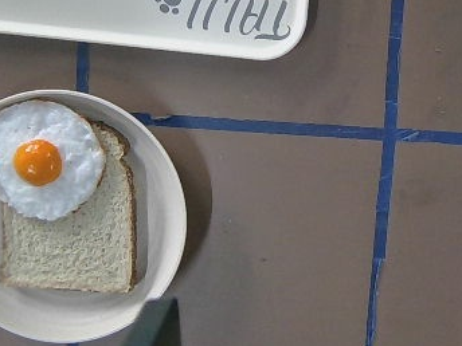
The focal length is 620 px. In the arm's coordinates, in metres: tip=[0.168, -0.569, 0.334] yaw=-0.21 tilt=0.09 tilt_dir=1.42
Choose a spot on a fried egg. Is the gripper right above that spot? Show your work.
Fried egg: pixel (43, 157)
Spot straight below the gripper: (339, 146)
Error right in the picture ≈ -0.219 m
Error up in the picture ≈ 0.002 m
Picture right, in the arm's axes = (cos(yaw), sin(yaw)) = (cos(-0.21), sin(-0.21)) = (0.978, -0.208)
Picture up, in the arm's axes = (-sin(yaw), cos(yaw)) = (0.208, 0.978)
Move = error right × picture right + error up × picture up = -0.219 × (0.978, -0.208) + 0.002 × (0.208, 0.978) = (-0.214, 0.048) m
Goal = tip + move = (0.168, -0.569) + (-0.214, 0.048) = (-0.046, -0.521) m
Distance to move = √((-0.214)² + 0.048²) = 0.219 m
Lined up (within 0.02 m)? 0.219 ≥ 0.02, so no
